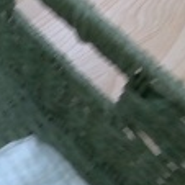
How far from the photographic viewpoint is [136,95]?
15.8 cm

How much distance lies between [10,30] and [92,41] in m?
0.081

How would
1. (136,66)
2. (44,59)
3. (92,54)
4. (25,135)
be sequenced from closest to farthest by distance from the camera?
1. (136,66)
2. (44,59)
3. (25,135)
4. (92,54)

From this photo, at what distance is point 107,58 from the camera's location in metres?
0.156

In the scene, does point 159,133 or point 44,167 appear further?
point 44,167

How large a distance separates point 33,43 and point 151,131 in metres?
0.083

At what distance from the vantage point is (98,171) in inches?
9.28

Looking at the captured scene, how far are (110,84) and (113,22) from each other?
0.201 ft

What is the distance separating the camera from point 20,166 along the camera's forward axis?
0.205m

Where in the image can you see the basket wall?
(84, 66)

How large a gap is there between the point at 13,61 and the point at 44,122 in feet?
0.156

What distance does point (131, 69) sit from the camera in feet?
0.492

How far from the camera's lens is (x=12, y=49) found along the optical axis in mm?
233

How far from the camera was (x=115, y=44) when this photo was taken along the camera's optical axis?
0.487ft

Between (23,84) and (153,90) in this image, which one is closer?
(153,90)

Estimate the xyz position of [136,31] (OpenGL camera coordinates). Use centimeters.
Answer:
(3.4, 4.9, -30.9)

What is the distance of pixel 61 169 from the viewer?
0.223m

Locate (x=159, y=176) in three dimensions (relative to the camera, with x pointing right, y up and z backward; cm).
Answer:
(3.3, -4.2, -18.7)
